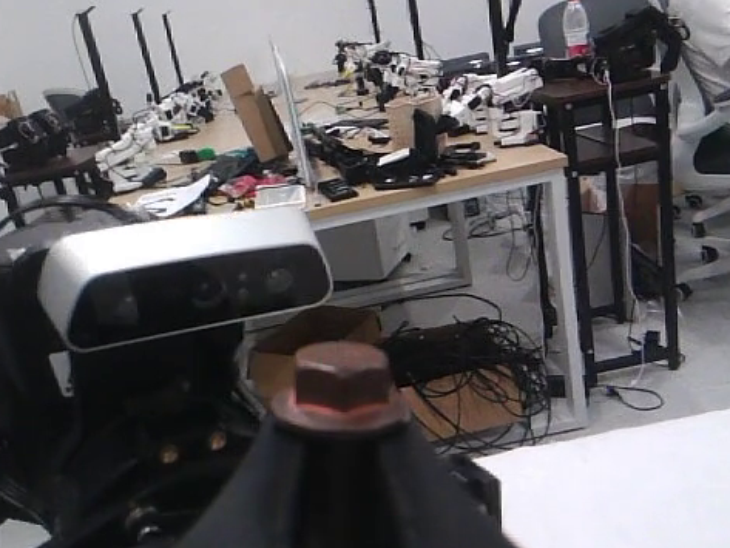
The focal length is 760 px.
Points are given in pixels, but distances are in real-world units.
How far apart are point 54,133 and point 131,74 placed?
1900mm

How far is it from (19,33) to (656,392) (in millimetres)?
3780

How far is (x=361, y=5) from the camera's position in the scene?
426.0 centimetres

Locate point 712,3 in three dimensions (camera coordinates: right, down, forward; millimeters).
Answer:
(949, -740, 2120)

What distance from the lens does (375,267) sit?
3139 millimetres

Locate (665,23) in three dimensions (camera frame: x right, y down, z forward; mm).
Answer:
(759, -632, 1952)

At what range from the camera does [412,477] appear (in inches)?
3.75

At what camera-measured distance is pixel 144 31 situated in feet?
13.791

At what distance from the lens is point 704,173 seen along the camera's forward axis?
235.2cm

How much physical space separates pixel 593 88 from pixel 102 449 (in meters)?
1.902

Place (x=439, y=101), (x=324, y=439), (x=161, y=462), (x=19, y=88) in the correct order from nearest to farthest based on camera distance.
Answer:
1. (x=324, y=439)
2. (x=161, y=462)
3. (x=439, y=101)
4. (x=19, y=88)

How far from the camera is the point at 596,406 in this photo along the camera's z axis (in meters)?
2.102

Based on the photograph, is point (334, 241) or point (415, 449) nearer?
point (415, 449)

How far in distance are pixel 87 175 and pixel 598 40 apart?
5.192 ft

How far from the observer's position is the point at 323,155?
217.6cm

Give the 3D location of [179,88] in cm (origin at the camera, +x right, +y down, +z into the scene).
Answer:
(-83.4, -83.5, 338.1)

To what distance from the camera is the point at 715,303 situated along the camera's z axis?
8.326ft

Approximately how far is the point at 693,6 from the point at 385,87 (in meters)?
1.321

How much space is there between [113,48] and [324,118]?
1.883 meters

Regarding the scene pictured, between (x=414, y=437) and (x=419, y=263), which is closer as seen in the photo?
(x=414, y=437)

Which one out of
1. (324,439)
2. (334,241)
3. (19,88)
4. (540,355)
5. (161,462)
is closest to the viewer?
(324,439)

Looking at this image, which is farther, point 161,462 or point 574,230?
point 574,230

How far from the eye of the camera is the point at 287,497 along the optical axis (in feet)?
0.298
